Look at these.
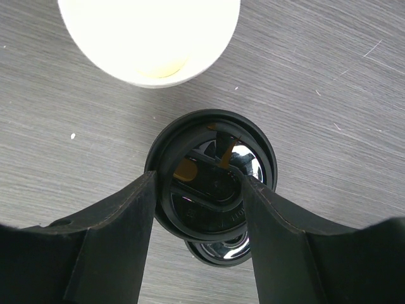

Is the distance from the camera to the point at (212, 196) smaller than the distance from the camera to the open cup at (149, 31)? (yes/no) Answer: no
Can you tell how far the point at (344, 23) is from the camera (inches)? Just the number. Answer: 10.6
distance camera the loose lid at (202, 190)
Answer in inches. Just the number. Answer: 5.9
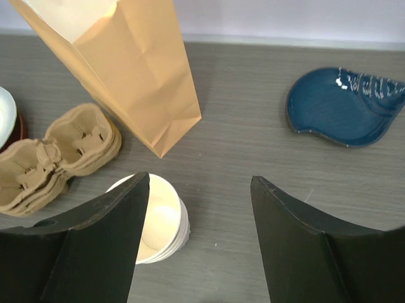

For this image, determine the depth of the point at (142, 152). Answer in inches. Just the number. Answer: 17.9
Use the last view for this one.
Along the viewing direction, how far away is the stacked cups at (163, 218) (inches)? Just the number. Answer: 11.0
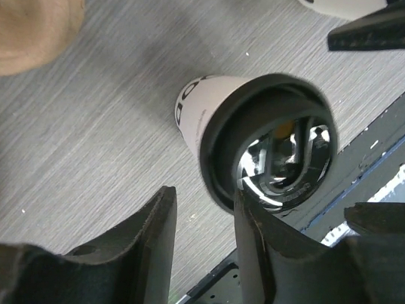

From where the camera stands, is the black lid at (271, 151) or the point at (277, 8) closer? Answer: black lid at (271, 151)
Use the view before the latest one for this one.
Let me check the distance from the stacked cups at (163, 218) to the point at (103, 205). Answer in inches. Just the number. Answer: 7.7
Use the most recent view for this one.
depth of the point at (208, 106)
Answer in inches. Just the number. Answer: 6.9
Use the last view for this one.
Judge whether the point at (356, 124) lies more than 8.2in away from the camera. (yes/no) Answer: yes
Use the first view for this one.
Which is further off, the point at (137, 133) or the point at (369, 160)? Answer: point at (369, 160)
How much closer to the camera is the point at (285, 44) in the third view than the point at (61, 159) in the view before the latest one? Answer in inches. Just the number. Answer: 4.8
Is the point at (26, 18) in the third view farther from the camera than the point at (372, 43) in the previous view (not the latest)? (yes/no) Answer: no
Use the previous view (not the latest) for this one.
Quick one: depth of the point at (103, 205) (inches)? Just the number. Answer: 3.6
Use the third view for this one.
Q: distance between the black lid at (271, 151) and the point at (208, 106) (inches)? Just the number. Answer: 1.9
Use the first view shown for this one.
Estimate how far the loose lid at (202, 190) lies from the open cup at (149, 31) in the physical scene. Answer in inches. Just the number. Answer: 3.6
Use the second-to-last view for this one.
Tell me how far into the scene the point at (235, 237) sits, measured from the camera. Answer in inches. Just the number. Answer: 15.0
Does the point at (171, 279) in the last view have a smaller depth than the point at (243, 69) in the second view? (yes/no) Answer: yes
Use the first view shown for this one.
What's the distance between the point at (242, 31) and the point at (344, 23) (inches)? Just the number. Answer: 4.6
